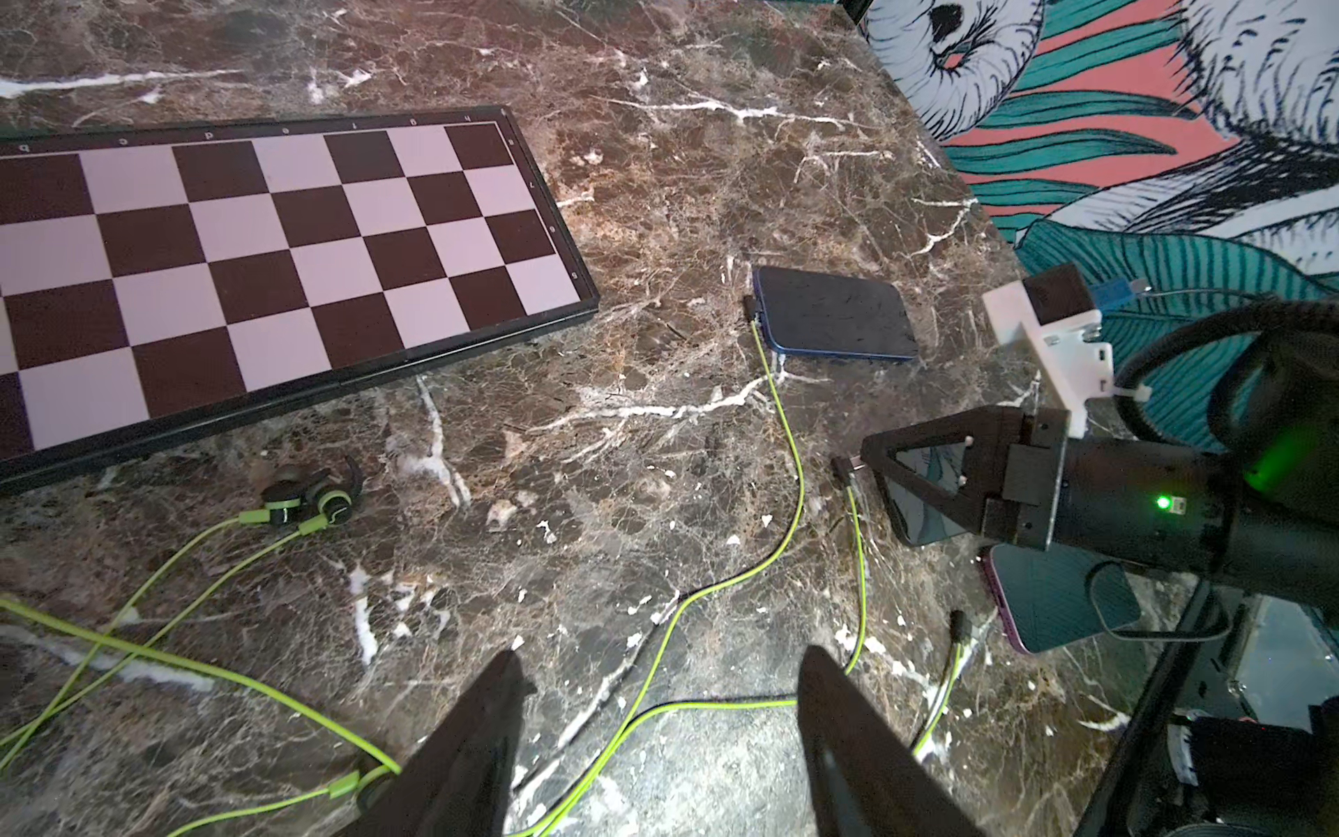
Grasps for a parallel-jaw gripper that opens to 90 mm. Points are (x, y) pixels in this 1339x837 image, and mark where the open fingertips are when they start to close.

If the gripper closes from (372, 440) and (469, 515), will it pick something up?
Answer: No

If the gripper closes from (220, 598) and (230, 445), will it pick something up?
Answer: No

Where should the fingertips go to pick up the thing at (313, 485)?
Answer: [[304, 441], [323, 572]]

